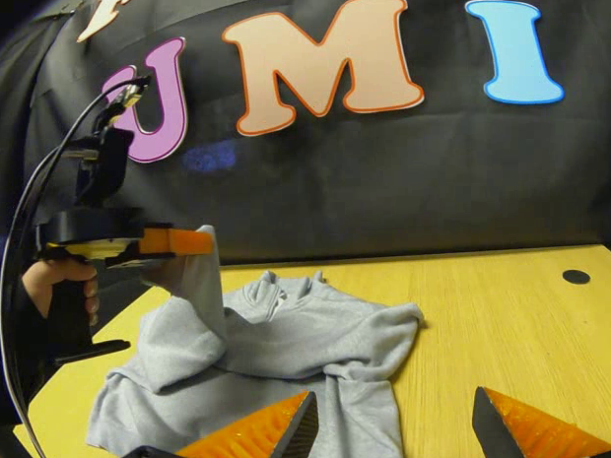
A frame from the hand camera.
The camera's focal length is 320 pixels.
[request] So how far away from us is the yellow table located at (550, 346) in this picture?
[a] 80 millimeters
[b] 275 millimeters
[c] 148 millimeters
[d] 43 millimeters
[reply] b
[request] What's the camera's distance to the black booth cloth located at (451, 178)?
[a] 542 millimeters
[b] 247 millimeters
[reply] a
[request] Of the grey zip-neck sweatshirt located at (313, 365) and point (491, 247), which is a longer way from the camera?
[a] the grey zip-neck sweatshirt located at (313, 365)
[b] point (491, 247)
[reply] b
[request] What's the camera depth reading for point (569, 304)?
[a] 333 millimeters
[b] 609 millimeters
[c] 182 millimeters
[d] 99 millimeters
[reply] a
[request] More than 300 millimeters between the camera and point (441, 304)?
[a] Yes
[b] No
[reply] a
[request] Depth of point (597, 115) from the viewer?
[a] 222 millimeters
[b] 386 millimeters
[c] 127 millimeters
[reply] b
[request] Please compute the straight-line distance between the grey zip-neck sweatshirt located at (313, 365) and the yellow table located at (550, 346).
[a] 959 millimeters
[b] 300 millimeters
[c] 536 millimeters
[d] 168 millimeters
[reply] b
